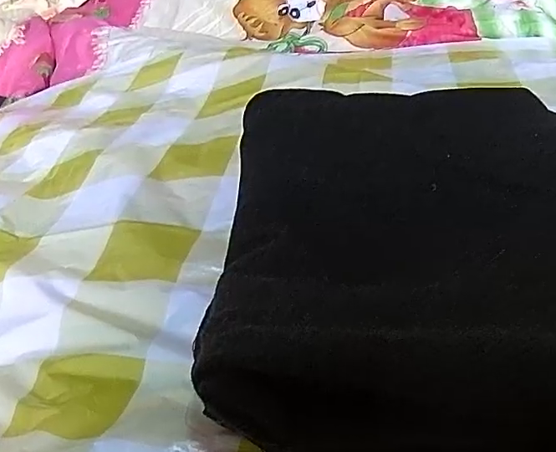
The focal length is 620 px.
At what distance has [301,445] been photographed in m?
0.17

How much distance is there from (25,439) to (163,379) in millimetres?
66

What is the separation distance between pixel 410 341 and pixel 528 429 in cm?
4.1

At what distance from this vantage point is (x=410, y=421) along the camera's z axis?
0.16 metres

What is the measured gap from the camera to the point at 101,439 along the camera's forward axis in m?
0.23

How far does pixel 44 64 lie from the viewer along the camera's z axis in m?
0.83

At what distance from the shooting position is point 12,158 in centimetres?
53.5

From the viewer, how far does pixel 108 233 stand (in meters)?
0.37

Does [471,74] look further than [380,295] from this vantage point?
Yes

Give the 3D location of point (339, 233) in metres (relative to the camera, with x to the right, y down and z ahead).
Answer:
(0.023, 0.003, 0.229)

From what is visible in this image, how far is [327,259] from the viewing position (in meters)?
0.22

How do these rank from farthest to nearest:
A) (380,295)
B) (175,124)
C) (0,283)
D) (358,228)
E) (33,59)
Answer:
(33,59), (175,124), (0,283), (358,228), (380,295)

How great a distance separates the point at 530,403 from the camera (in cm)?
15.0

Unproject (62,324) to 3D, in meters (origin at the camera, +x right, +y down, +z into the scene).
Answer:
(-0.110, 0.045, 0.302)

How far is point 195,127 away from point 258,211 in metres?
0.26

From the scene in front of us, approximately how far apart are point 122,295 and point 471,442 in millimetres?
204

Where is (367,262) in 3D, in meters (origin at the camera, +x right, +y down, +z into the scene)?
(0.031, 0.012, 0.213)

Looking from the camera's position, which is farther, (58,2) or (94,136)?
(58,2)

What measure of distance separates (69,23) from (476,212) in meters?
0.85

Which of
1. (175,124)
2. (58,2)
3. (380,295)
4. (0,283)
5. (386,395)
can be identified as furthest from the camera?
(58,2)

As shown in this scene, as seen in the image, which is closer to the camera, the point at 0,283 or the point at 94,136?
the point at 0,283

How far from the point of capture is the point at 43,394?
261 mm

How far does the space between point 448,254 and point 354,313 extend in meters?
0.05
